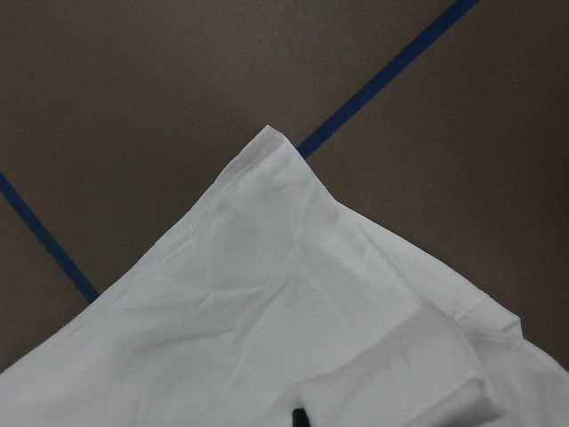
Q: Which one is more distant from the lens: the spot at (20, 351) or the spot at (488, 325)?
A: spot at (20, 351)
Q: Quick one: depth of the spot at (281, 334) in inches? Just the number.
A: 10.7
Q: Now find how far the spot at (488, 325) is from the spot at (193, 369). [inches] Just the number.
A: 7.7
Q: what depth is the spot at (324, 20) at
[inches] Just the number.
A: 10.9
